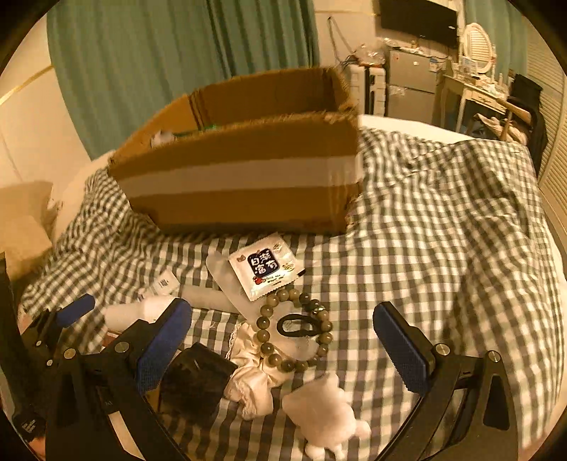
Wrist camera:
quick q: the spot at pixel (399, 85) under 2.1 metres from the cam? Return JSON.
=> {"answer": true}
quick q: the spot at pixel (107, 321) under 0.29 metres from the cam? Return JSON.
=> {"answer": true}
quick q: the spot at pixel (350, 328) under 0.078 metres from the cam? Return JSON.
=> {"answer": false}
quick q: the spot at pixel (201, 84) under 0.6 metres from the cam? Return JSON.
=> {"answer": false}
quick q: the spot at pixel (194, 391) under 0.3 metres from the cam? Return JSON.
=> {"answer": true}
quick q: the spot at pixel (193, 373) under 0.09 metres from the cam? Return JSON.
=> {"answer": false}
